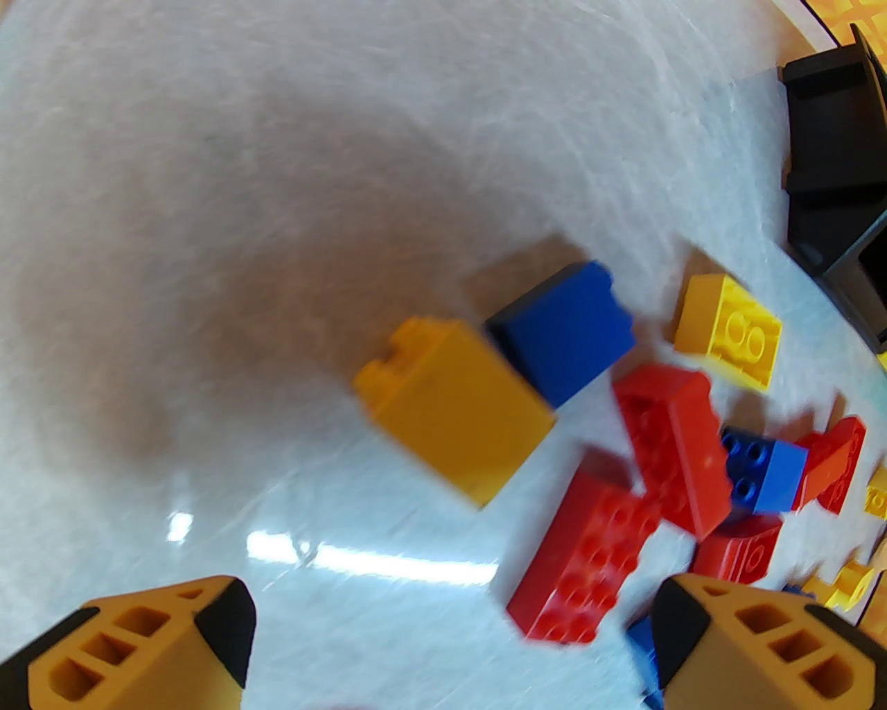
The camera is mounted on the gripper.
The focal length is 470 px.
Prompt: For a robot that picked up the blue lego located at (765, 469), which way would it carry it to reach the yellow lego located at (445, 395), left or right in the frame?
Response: Left.

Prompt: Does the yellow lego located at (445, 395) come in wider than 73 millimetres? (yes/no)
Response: No.

